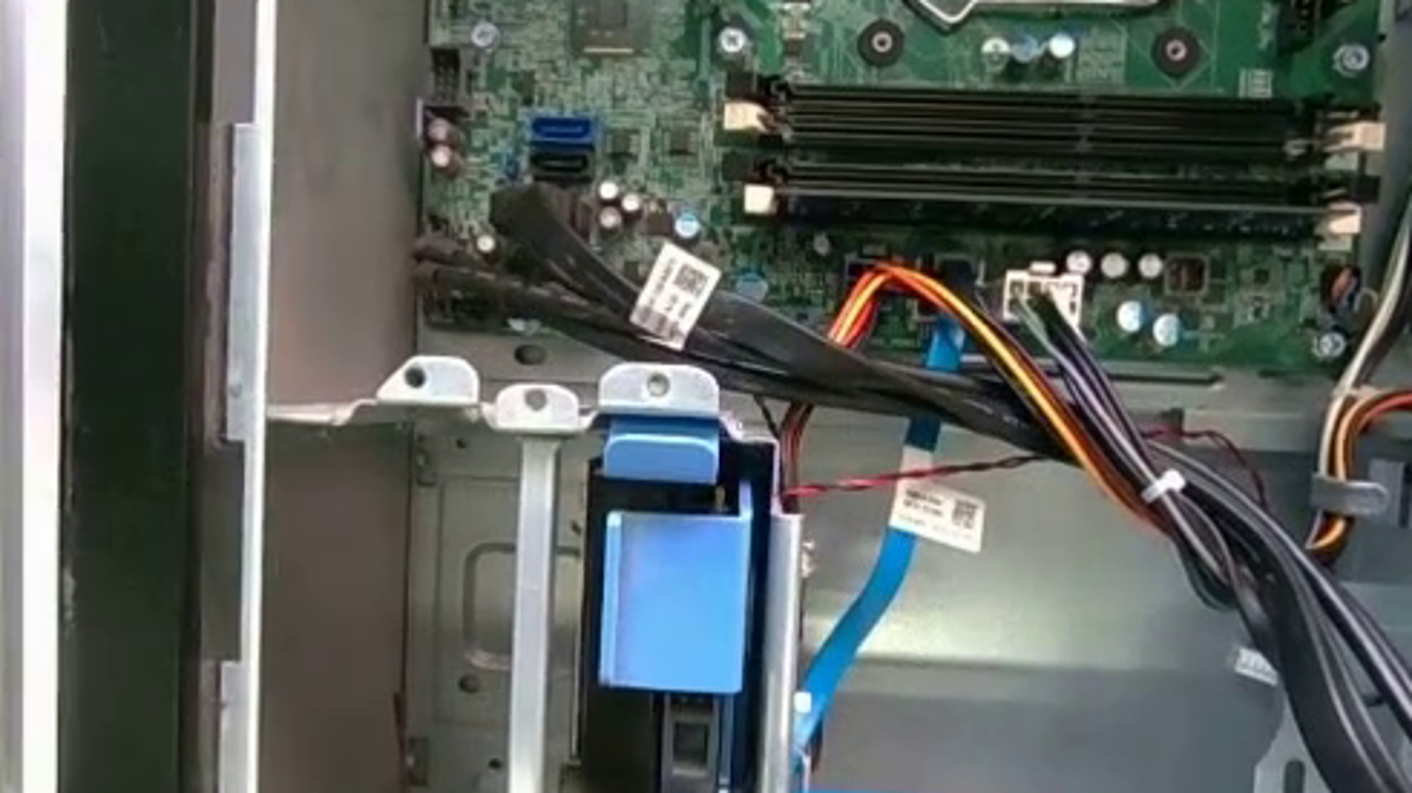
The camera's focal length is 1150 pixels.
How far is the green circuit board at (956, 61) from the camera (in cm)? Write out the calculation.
Actual size: about 24.1 cm
Opposite edges: (436, 45), (1373, 74)
Apparent size = sqrt((1373 - 436)^2 + (74 - 45)^2) = 937 px
Depth = focal length * actual size / apparent size = 1150 * 24.1 / 937 = 29.6 cm
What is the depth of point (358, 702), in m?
0.280
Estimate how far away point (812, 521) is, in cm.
32.1
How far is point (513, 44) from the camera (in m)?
0.303
